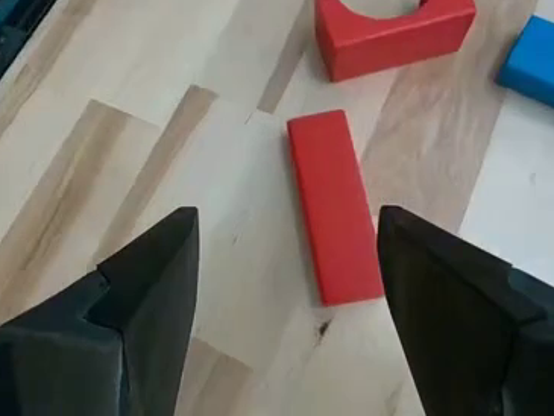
<question>Estimate the physical length of the red bar from the picture. Use a full sentence.</question>
<answer>The true length of the red bar, not its pixel size, is 0.075 meters.</answer>
<question>Estimate the red bar's real width, not how big it looks in the image. Use a full sentence.</question>
<answer>From the image, the width of the red bar is estimated at 0.025 meters.</answer>
<question>How distant is the red bar at (334,226) from the red arch block at (395,22)? Use a full sentence.</question>
<answer>The distance of the red arch block from the red bar is about 0.087 meters.</answer>
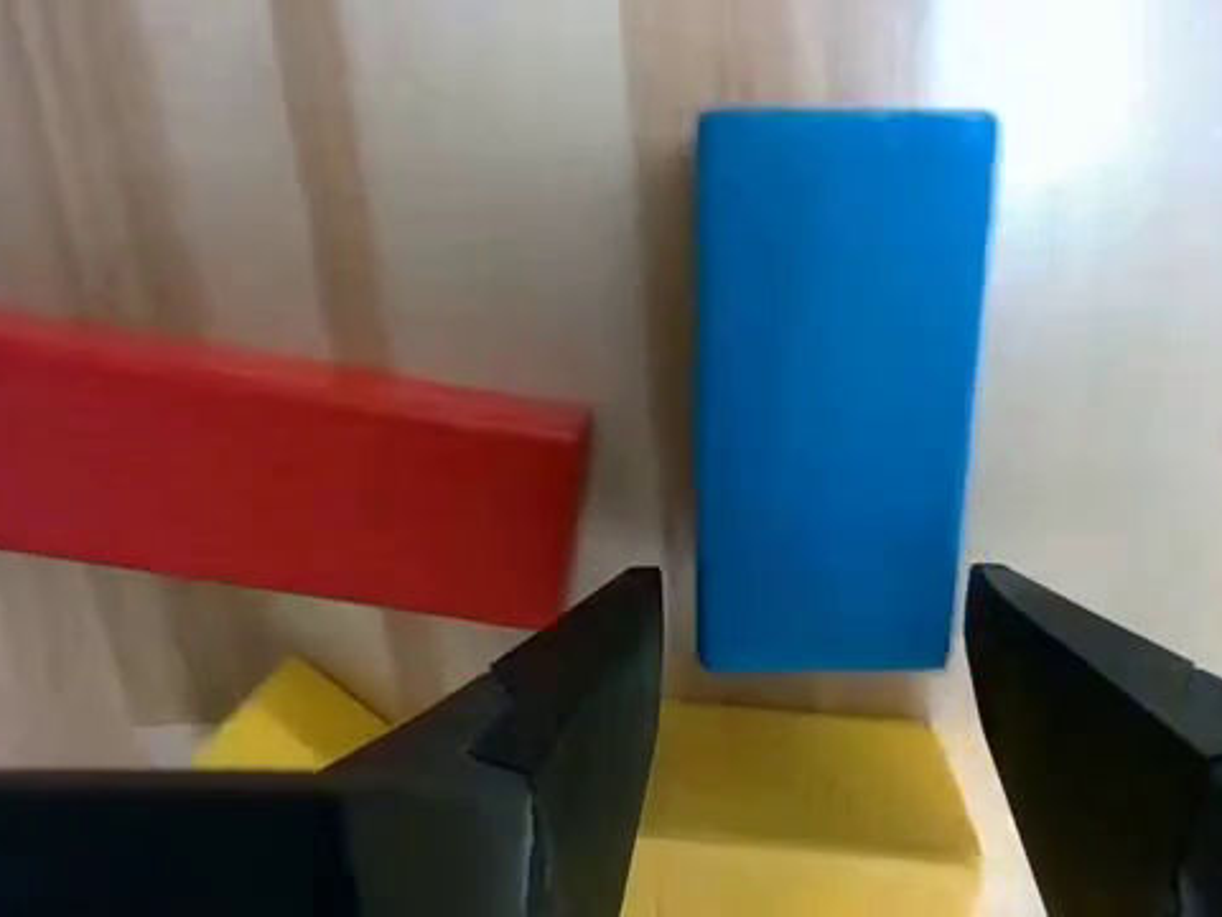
<question>Estimate the physical length of the blue block at (841,383) from the picture. Use a full sentence.</question>
<answer>The true length of the blue block at (841,383), not its pixel size, is 0.060 meters.</answer>
<question>Estimate the blue block at (841,383)'s real width, not how big it looks in the image. Use a full sentence.</question>
<answer>From the image, the width of the blue block at (841,383) is estimated at 0.029 meters.</answer>
<question>How distant is the yellow block at (798,775) from the red block at (238,485)? Use a full sentence.</question>
<answer>The distance of the red block at (238,485) from the yellow block at (798,775) is about 0.084 meters.</answer>
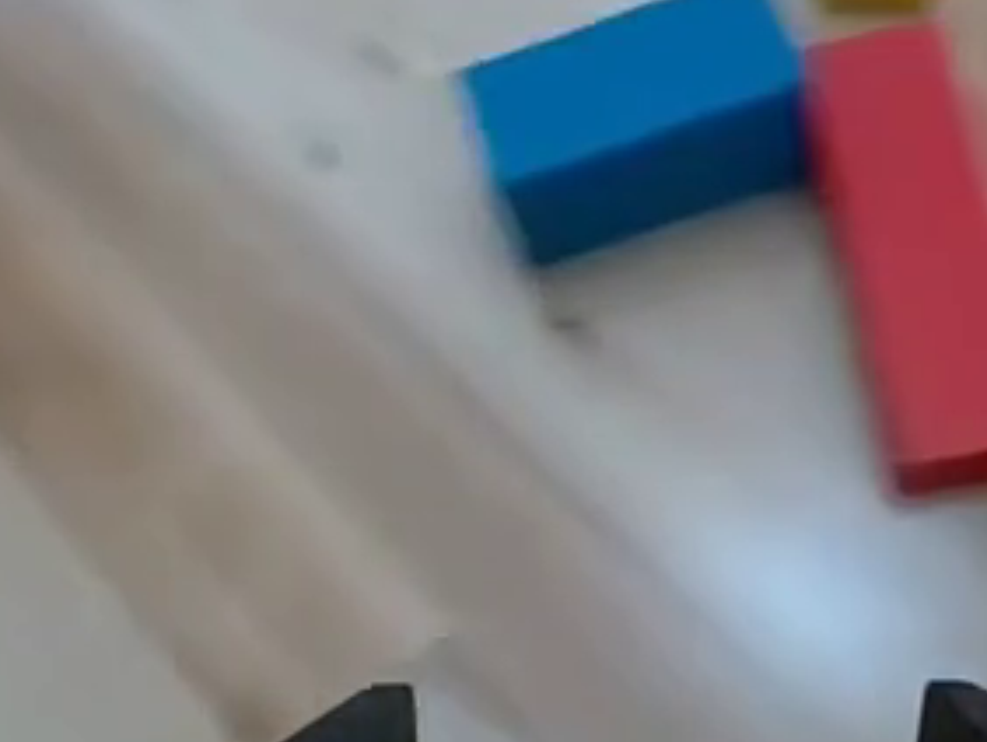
<question>Estimate the physical length of the blue brick from the picture. Use a full sentence.</question>
<answer>The true length of the blue brick, not its pixel size, is 0.059 meters.</answer>
<question>Estimate the blue brick's real width, not how big it looks in the image. Use a full sentence.</question>
<answer>From the image, the width of the blue brick is estimated at 0.039 meters.</answer>
<question>How distant is the red bar at (925,246) from the blue brick at (642,106)? Use a full sentence.</question>
<answer>The distance of the blue brick from the red bar is about 0.057 meters.</answer>
